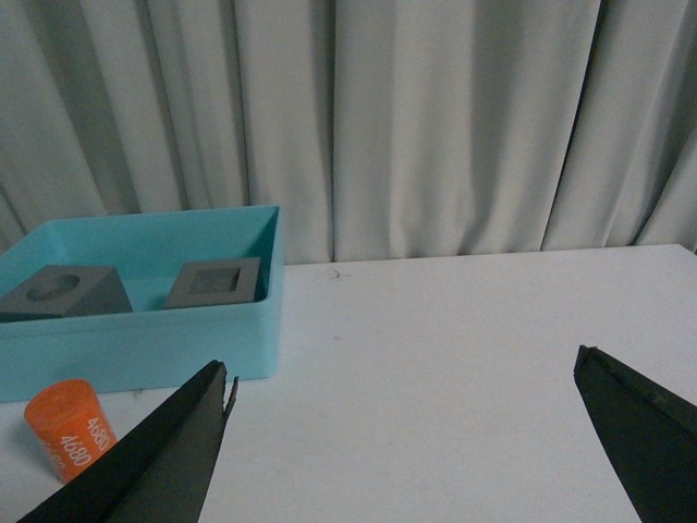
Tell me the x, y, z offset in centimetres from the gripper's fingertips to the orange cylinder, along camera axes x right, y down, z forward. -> (-22.4, 8.9, 22.5)
